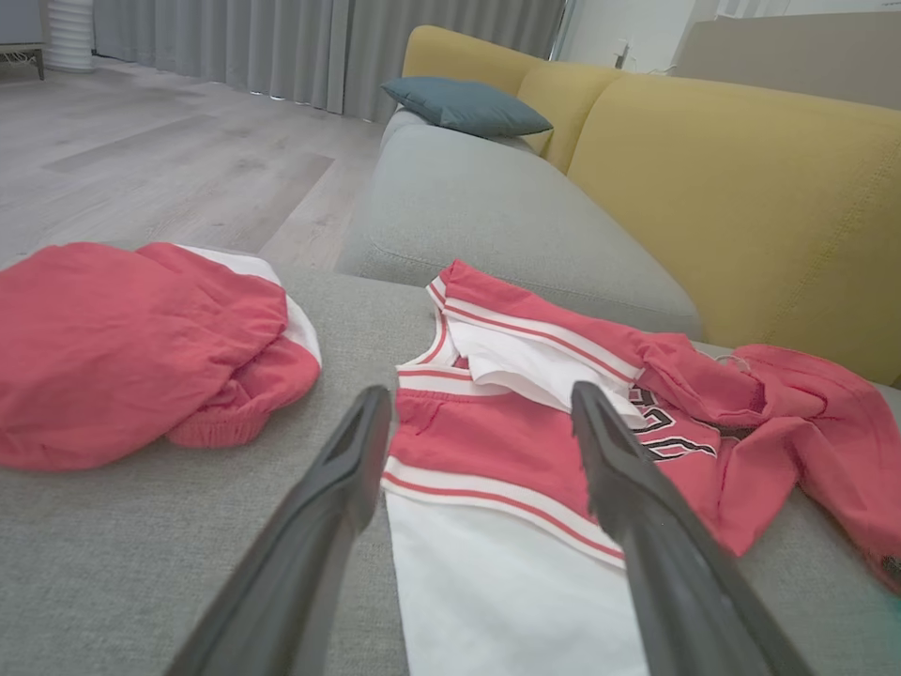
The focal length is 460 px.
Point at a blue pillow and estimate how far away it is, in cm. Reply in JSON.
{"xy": [466, 106], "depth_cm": 152.2}
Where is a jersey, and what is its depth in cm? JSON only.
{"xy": [759, 421], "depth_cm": 29.9}
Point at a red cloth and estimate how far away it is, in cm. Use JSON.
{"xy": [96, 348], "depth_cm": 18.6}
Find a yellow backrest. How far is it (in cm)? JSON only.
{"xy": [817, 207], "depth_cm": 60.3}
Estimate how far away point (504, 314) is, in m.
0.367
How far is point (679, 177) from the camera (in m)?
0.916
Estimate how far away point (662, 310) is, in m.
0.688
